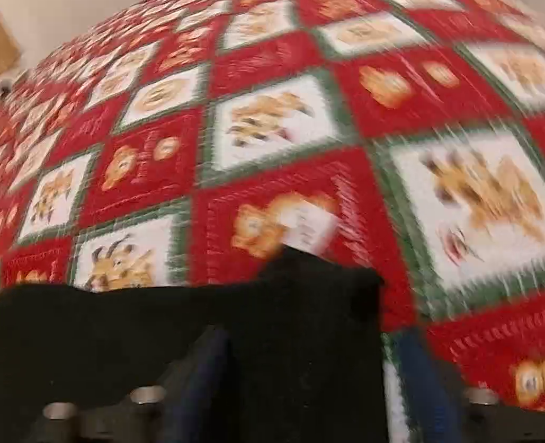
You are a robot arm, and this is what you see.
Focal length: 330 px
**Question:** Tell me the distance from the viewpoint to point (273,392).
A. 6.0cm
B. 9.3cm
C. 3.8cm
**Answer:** B.

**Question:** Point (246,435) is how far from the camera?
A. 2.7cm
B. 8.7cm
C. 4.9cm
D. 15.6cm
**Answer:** B.

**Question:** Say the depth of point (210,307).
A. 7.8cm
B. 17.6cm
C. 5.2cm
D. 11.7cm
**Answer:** D.

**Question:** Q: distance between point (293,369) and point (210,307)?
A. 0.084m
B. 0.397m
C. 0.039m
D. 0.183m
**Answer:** C.

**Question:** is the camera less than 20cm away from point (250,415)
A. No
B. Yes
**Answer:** B.

